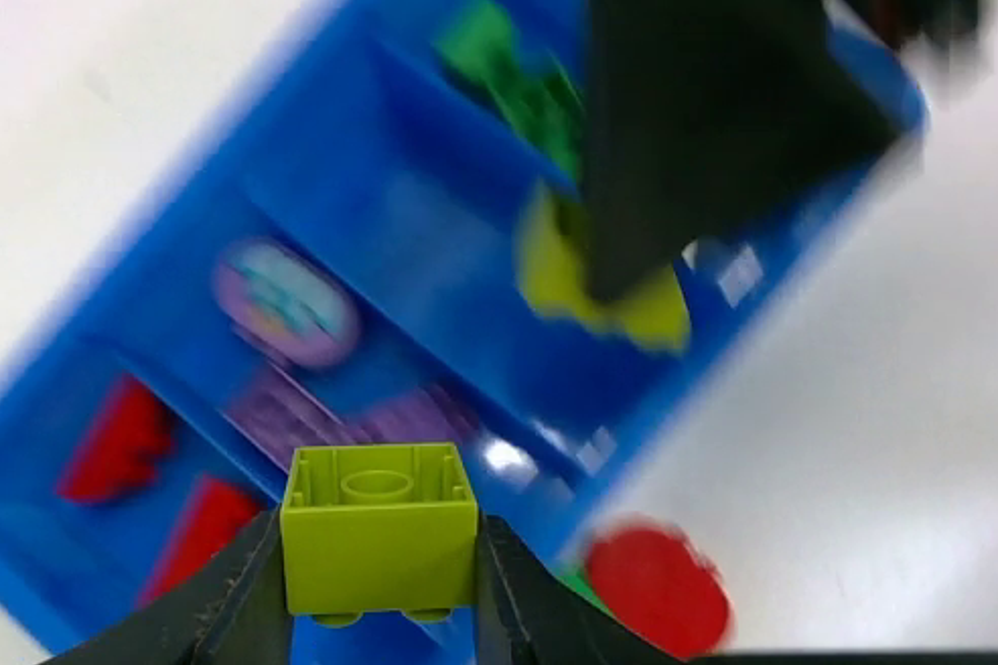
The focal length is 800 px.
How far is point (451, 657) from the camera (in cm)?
26.6
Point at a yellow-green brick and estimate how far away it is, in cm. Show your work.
Pixel: (378, 528)
Endpoints: (283, 537), (477, 530)
Span in pixels = √((477 − 283)² + (537 − 530)²) = 194 px
Physical span ≈ 3.1 cm
Depth = focal length × physical span ÷ span in pixels = 800 × 3.1 ÷ 194 = 12.8 cm
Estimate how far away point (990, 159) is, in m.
0.344
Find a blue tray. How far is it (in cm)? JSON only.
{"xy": [9, 532], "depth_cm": 31.1}
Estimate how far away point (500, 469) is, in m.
0.350
